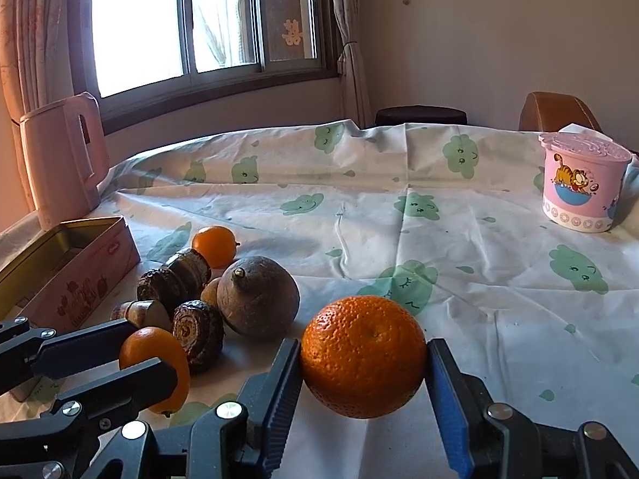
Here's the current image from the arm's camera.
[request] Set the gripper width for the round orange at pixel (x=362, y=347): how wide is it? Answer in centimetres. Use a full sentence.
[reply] The real width of the round orange at pixel (x=362, y=347) is roughly 4.3 cm.
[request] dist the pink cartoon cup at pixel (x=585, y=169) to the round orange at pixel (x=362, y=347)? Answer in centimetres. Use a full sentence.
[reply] distance from the pink cartoon cup at pixel (x=585, y=169) to the round orange at pixel (x=362, y=347) is roughly 27.4 cm
